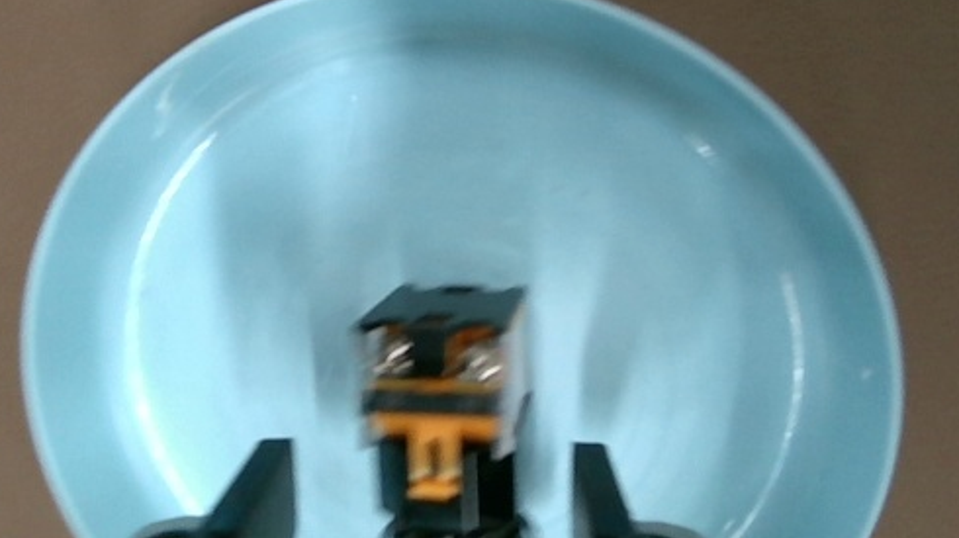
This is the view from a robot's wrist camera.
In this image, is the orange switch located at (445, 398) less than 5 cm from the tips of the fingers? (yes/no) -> Yes.
